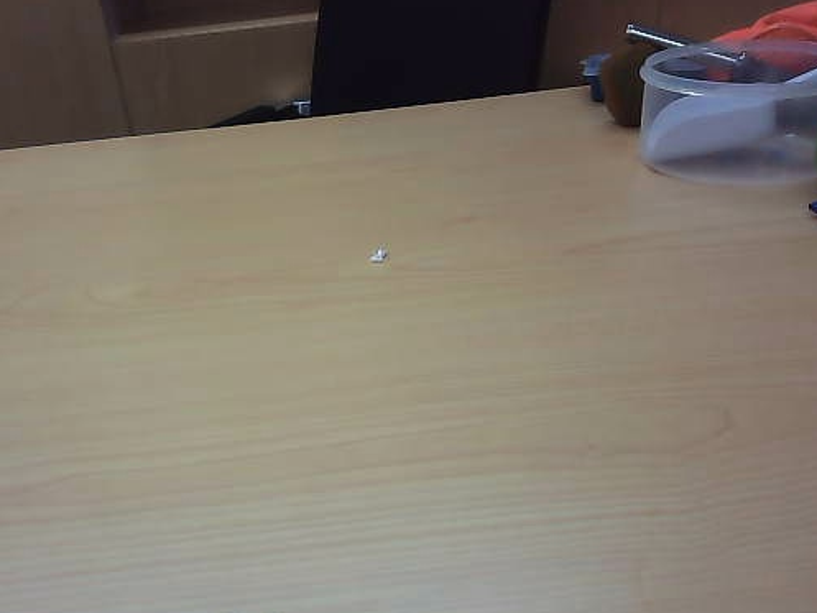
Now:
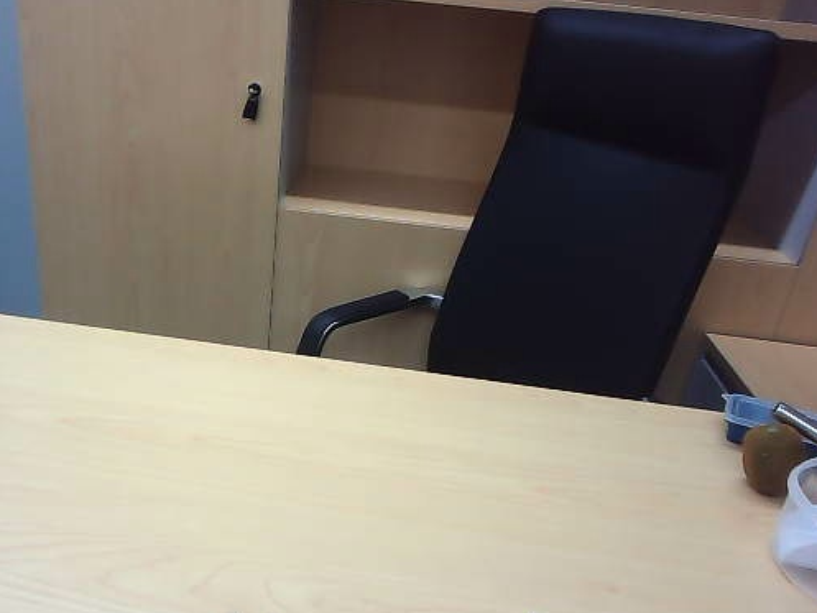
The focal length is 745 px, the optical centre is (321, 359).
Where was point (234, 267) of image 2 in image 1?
[85, 124]
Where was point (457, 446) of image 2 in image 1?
[305, 160]
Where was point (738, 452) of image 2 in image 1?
[604, 105]
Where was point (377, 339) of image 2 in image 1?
hidden
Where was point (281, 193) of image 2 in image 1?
[113, 31]
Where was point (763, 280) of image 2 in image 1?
[630, 5]
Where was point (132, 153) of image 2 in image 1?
out of view
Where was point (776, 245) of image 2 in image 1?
out of view
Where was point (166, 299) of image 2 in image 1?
hidden
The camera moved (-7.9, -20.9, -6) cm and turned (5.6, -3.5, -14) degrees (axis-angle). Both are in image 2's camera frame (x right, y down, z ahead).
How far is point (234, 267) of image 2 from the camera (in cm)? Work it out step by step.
Match in image 1: (85, 124)
Lens distortion: small
With the camera's turn undone = (85, 124) rotated by (-5.6, 3.5, 14) degrees = (192, 162)
Disparity in y = 162 - 267 = -105 px
Pixels from centre = 162 - 359 = -197 px
Depth = (focal length * move down - pixels from centre * move ahead) / disparity = (745 * (-20.9) - (-197) * (-6)) / (-105) = (-15570.5 - 1182) / (-105) = -16752.5 / (-105) = 159.5 cm
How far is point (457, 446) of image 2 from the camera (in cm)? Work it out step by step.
Match in image 1: (305, 160)
Lens distortion: small
With the camera's turn undone = (305, 160) rotated by (-5.6, 3.5, 14) degrees = (389, 243)
Disparity in y = 243 - 446 = -203 px
Pixels from centre = 243 - 359 = -116 px
Depth = (focal length * move down - pixels from centre * move ahead) / disparity = (745 * (-20.9) - (-116) * (-6)) / (-203) = (-15570.5 - 696) / (-203) = -16266.5 / (-203) = 80.1 cm
